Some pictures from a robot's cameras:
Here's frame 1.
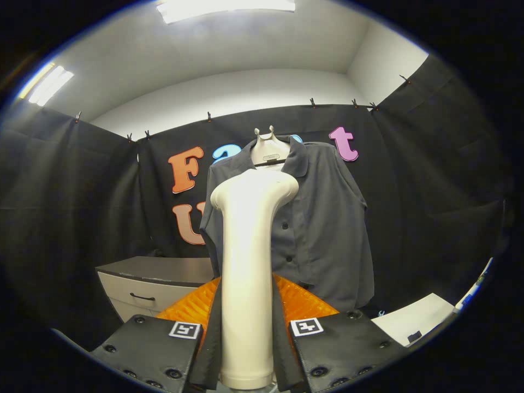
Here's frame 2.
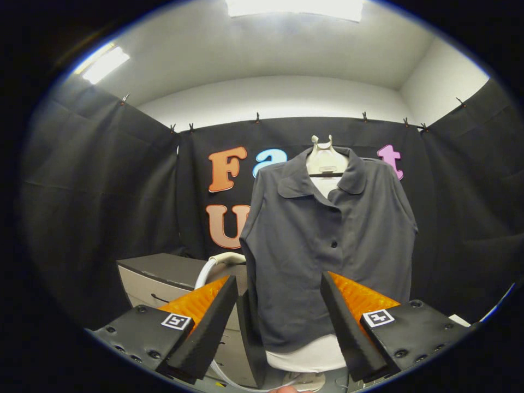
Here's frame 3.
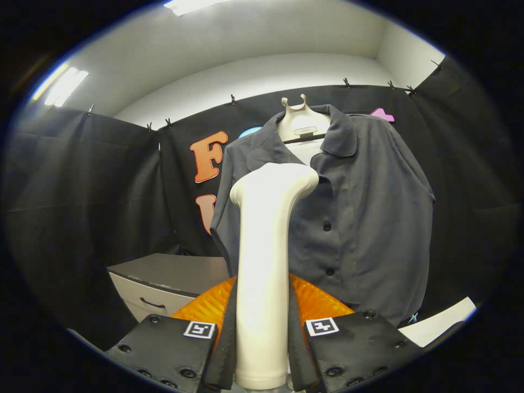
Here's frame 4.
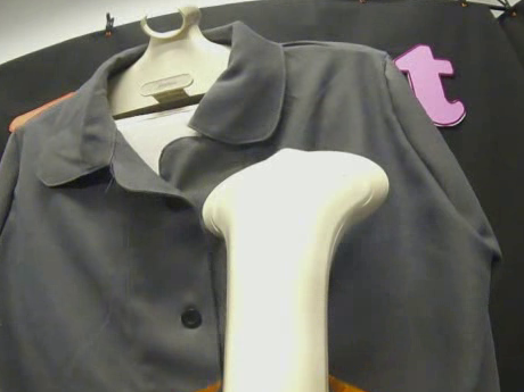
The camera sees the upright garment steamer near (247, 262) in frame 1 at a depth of 10.7 centimetres.
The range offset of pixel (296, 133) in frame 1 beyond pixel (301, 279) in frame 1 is 71.5 centimetres.
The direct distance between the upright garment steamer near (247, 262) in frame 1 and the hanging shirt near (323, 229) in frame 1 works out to 37.4 centimetres.
